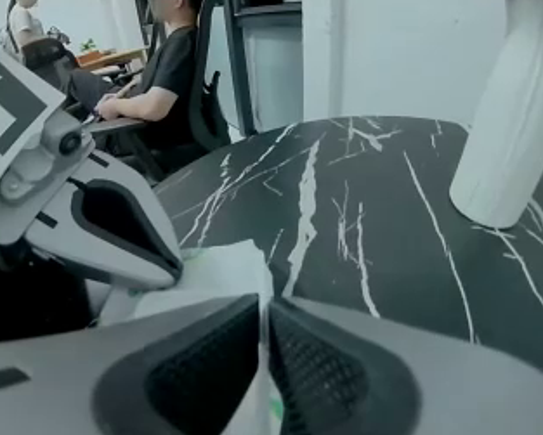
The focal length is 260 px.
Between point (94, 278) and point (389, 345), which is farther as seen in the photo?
point (94, 278)

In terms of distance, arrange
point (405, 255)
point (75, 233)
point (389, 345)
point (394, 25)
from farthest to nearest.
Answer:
point (394, 25), point (405, 255), point (75, 233), point (389, 345)

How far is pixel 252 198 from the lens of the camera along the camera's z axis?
12.59 inches

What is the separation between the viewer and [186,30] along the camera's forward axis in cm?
73.6

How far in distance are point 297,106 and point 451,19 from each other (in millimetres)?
999

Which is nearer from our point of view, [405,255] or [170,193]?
[405,255]

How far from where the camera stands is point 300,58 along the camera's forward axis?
110.1cm

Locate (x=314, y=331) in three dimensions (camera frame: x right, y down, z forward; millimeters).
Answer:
(14, 38, 85)

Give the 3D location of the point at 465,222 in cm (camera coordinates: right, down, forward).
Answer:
(21.7, 1.3, 25.4)

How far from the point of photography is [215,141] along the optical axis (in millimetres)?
992

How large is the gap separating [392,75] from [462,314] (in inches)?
22.04

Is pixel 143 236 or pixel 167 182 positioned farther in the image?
pixel 167 182

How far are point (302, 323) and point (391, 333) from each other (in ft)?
0.10

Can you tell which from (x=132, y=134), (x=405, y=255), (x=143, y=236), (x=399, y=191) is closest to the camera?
(x=143, y=236)

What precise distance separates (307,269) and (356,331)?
6.24 inches

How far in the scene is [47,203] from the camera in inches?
5.37

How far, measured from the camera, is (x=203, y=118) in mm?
994

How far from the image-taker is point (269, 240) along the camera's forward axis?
270mm

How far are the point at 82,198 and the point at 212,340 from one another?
14.1 centimetres

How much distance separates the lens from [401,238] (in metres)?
0.25

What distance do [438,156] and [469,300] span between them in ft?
0.80

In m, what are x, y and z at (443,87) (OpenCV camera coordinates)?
(0.373, -0.267, 0.451)

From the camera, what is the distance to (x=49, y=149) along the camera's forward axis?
0.13 meters
